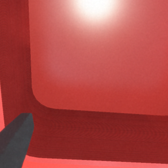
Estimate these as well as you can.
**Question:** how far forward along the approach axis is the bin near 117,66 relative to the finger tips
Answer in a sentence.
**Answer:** Along the gripper's pointing direction, the bin near 117,66 lies ahead of the fingertips by 0.099 m.

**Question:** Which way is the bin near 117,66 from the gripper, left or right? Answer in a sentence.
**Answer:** With respect to the fingers, the bin near 117,66 is located on the right.

